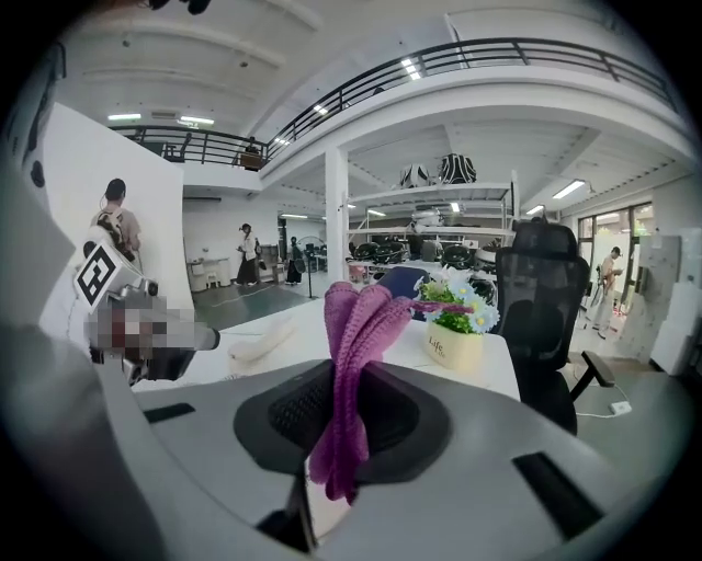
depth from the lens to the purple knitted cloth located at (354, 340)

9.4 cm.

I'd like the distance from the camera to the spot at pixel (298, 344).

38.5 cm.

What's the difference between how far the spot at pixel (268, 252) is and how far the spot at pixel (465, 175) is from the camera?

362.5 cm.

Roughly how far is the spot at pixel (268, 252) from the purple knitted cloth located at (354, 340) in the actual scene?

547.4 cm.

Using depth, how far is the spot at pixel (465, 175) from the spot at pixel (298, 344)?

189.7 cm.

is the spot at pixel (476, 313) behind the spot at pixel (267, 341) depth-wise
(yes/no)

No.

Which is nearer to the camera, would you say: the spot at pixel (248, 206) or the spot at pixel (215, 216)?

The spot at pixel (215, 216).

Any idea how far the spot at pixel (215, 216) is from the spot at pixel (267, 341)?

498.3 cm.

